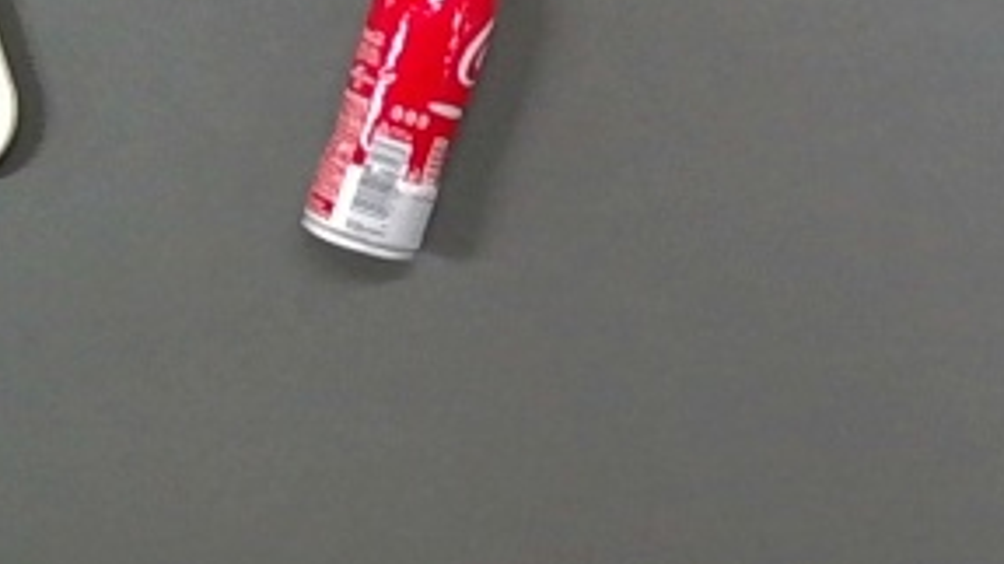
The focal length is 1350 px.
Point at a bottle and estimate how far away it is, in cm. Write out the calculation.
Pixel: (428, 22)
Endpoints: (369, 21), (482, 59)
Span in the image = sqrt((482 - 369)^2 + (59 - 21)^2) = 119 px
Physical span ≈ 5.0 cm
Distance from the camera = focal length * physical span / span in the image = 1350 * 5.0 / 119 = 56.7 cm
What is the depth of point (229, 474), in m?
0.648
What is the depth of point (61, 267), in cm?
63.4
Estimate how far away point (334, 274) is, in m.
0.636
